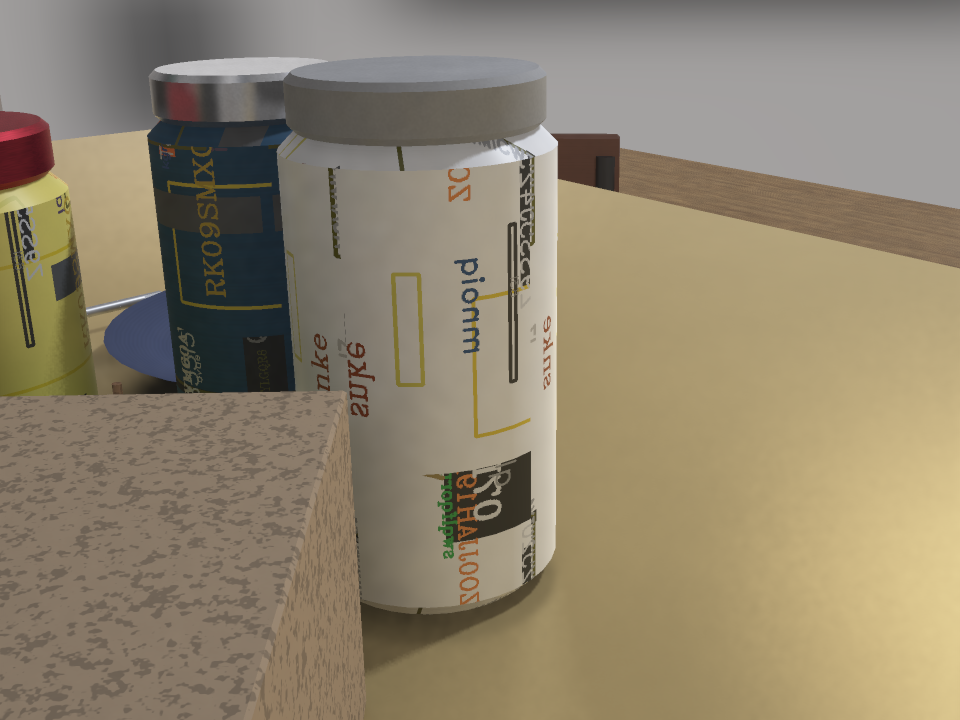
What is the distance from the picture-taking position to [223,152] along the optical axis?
336 mm

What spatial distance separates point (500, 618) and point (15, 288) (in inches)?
6.33

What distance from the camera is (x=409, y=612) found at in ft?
1.049

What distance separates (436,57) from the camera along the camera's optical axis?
325mm

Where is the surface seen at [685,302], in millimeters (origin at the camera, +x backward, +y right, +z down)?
(-588, 106, -30)

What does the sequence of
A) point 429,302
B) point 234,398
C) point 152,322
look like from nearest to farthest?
point 234,398 < point 429,302 < point 152,322

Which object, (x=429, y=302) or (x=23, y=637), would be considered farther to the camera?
(x=429, y=302)

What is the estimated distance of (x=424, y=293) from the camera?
0.926 ft

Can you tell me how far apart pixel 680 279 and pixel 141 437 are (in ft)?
1.438

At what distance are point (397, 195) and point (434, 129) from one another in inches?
0.71

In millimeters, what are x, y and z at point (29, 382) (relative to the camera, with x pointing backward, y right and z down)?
(-320, -126, 6)

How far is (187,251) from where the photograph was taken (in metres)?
0.351

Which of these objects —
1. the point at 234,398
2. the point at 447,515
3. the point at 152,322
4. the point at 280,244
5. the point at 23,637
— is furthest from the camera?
the point at 152,322

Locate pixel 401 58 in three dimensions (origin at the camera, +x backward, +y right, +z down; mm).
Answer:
(-324, -22, -85)

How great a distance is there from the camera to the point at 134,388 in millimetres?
489

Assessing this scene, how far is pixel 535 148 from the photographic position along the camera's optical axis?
11.35 inches

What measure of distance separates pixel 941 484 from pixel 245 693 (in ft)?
0.997

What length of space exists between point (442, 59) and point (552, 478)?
0.402ft

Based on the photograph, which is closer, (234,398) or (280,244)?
(234,398)

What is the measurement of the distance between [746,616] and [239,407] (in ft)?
0.515

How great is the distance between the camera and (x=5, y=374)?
1.031 ft

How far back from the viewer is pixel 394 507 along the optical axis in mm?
303
